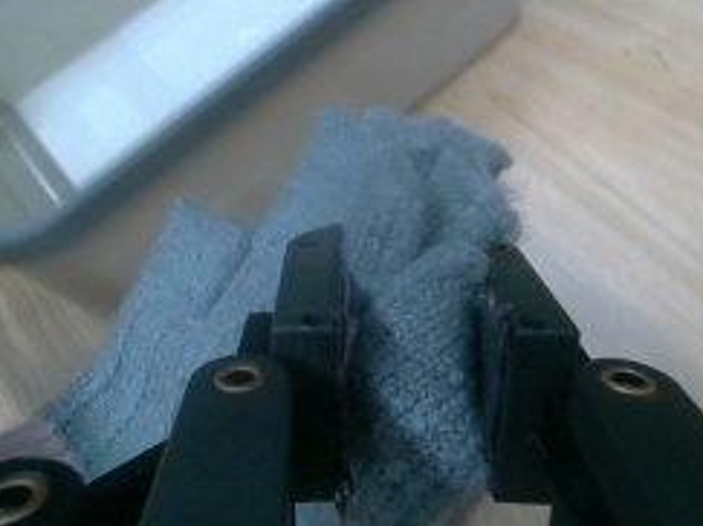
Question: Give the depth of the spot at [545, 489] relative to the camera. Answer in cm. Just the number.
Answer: 7.8

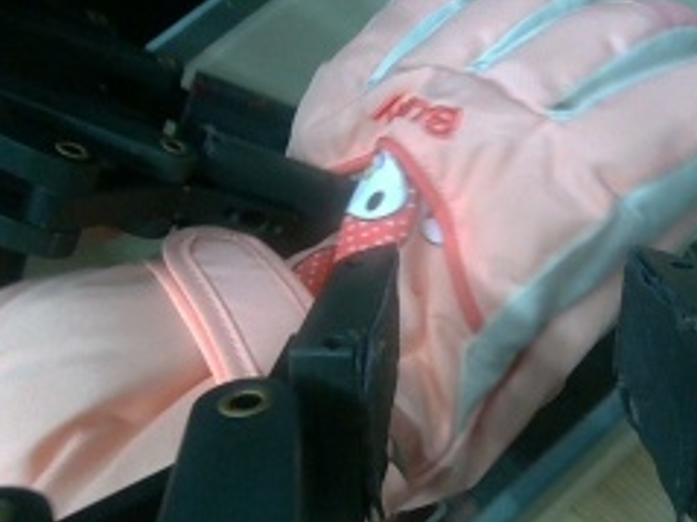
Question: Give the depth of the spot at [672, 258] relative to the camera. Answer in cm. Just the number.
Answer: 8.8

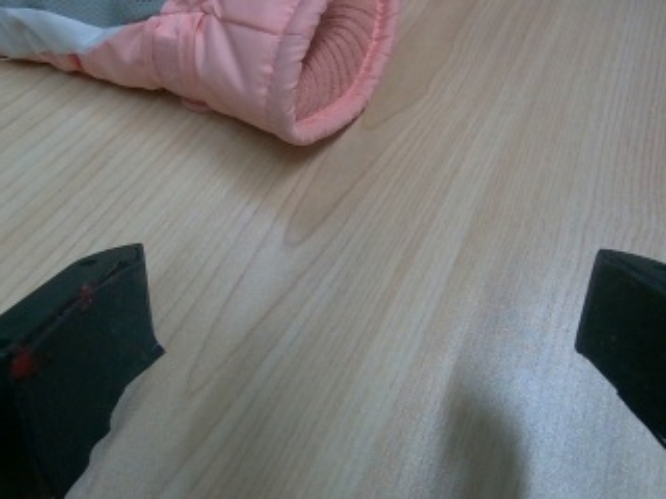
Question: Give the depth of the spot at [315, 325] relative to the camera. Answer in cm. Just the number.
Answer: 12.4

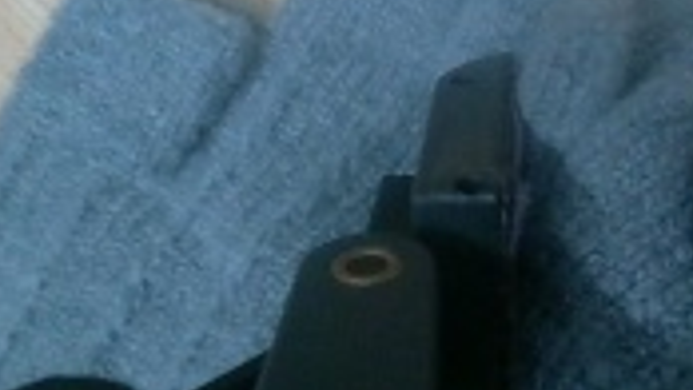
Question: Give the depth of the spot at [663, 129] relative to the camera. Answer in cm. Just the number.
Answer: 8.2

